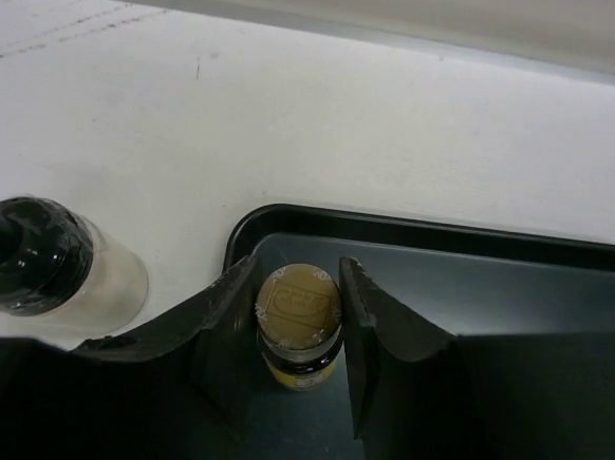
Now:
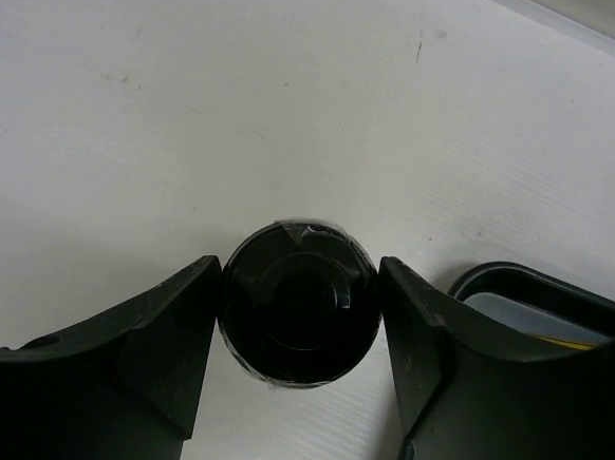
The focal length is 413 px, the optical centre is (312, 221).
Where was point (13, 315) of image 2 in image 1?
out of view
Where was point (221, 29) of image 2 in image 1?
[38, 91]
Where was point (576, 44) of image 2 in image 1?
[325, 38]
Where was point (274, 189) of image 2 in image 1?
[94, 198]
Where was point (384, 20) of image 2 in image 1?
[168, 56]
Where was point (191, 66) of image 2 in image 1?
[17, 123]
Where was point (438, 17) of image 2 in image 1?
[211, 44]
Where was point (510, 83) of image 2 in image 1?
[276, 77]
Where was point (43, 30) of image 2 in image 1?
out of view
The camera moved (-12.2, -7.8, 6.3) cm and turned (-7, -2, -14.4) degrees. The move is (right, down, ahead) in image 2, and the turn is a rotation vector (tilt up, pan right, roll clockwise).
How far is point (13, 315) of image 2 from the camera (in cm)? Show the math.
Match in image 1: out of view, so can't triangulate
Depth by eye ~ 22.9 cm
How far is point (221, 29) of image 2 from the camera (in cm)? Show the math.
Match in image 1: (38, 91)
Lens distortion: small
Corrected for the turn = (38, 91) rotated by (7, 2, 14.4) degrees = (92, -29)
Shift in x = 92 - 221 = -129 px
Pixels from centre = 92 - 312 = -220 px
Depth = (focal length * move right - pixels from centre * move ahead) / shift = (413 * (-12.2) - (-220) * 6.3) / (-129) = (-5038.6 - (-1386)) / (-129) = -3652.6 / (-129) = 28.3 cm
